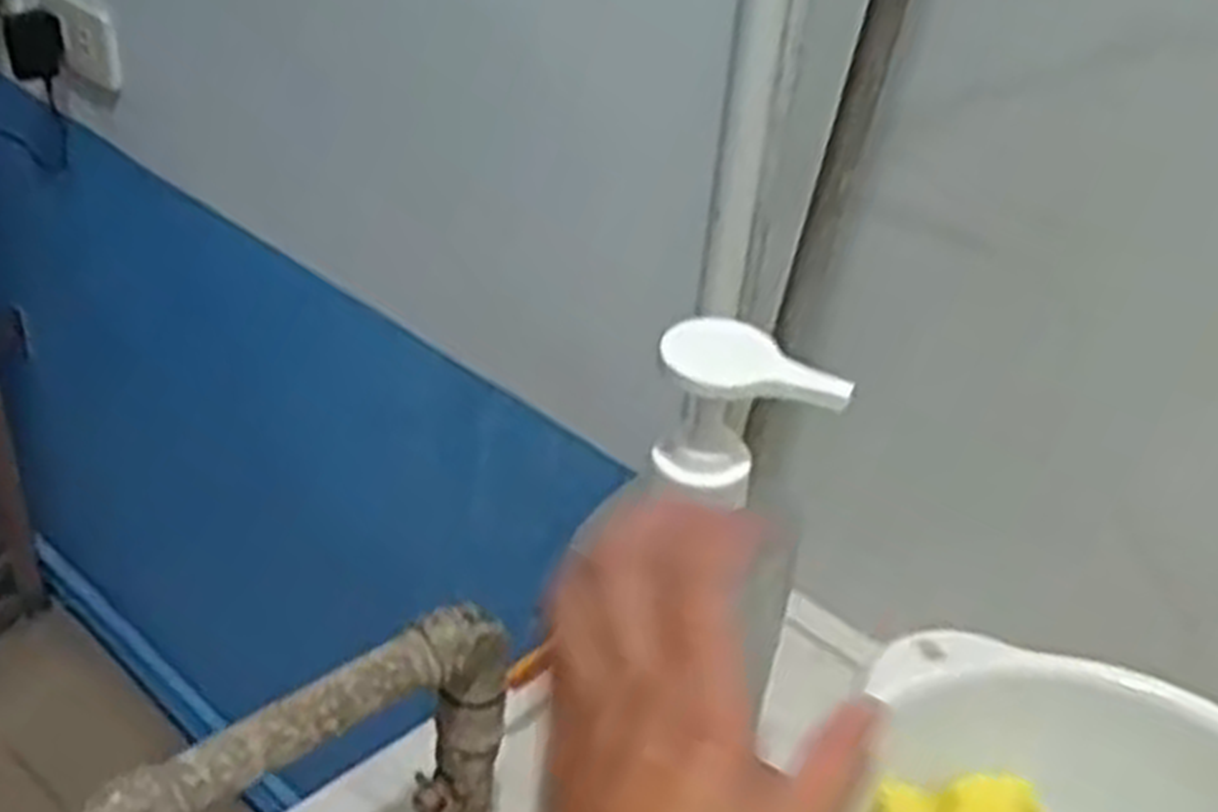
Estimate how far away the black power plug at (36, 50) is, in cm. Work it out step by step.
Edges: (33, 7), (33, 81)
Actual size ~ 6.7 cm
Apparent size = 81 - 7 = 74 px
Focal length ~ 1310 px
Depth = focal length * actual size / apparent size = 1310 * 6.7 / 74 = 118.6 cm
